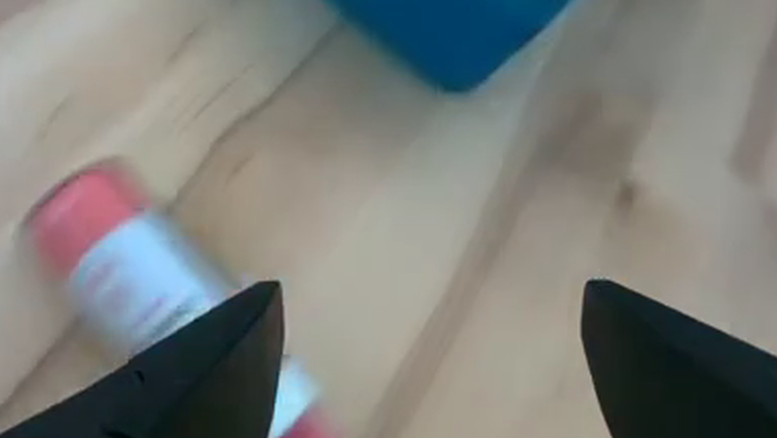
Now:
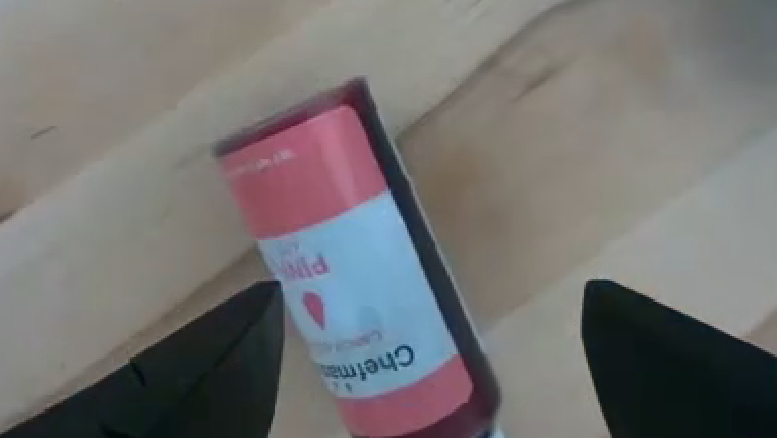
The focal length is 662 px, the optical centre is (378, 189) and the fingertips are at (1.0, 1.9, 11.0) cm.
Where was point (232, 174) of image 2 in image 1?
[37, 233]
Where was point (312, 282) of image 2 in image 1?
[106, 284]
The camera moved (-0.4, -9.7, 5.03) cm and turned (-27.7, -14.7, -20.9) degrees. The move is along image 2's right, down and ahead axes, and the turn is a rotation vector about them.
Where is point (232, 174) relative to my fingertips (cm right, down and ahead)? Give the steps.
Same point in image 1: (37, 233)
Lens distortion: small
Corrected for the turn = (37, 233) rotated by (27.7, 14.7, 20.9) degrees = (268, -191)
Disparity in y = -191 - 174 = -365 px
Pixels from centre = -191 - 189 = -380 px
Depth = (focal length * move down - pixels from centre * move ahead) / disparity = (662 * (-9.7) - (-380) * 5.03) / (-365) = (-6421.4 - (-1911.4)) / (-365) = -4510 / (-365) = 12.4 cm
Right of the camera = (x - centre x) * depth / focal length = (232 - 378) * 12.4 / 662 = -2.7 cm
Down from the camera = (y - centre y) * depth / focal length = (174 - 189) * 12.4 / 662 = -0.3 cm
From the fingertips = (right, down, depth) - fingertips = (-2.7, -0.3, 12.4) - (1.0, 1.9, 11.0) = (-3.7, -2.2, 1.4) cm
Would closing now pinch that exact spot? no
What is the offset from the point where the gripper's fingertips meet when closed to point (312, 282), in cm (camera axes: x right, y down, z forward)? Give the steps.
Same point in image 1: (106, 284)
Lens distortion: small
Corrected for the turn = (106, 284) rotated by (27.7, 14.7, 20.9) degrees = (319, -112)
Disparity in y = -112 - 282 = -394 px
Pixels from centre = -112 - 189 = -301 px
Depth = (focal length * move down - pixels from centre * move ahead) / disparity = (662 * (-9.7) - (-301) * 5.03) / (-394) = (-6421.4 - (-1514.03)) / (-394) = -4907.37 / (-394) = 12.5 cm
Right of the camera = (x - centre x) * depth / focal length = (312 - 378) * 12.5 / 662 = -1.2 cm
Down from the camera = (y - centre y) * depth / focal length = (282 - 189) * 12.5 / 662 = 1.8 cm
From the fingertips = (right, down, depth) - fingertips = (-1.2, 1.8, 12.5) - (1.0, 1.9, 11.0) = (-2.2, -0.1, 1.5) cm
Would closing now pinch that exact spot? maybe
